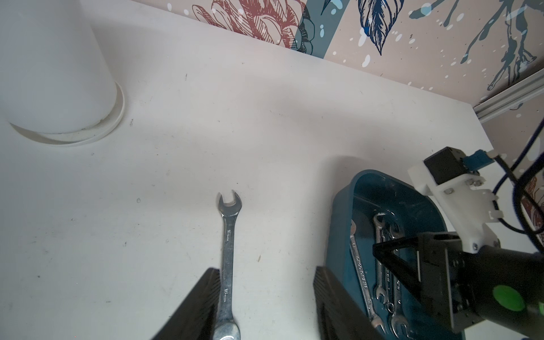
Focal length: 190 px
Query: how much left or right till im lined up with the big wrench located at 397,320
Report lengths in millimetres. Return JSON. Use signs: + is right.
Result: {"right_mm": 181}
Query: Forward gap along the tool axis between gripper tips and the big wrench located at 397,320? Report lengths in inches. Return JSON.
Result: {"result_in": 3.3}
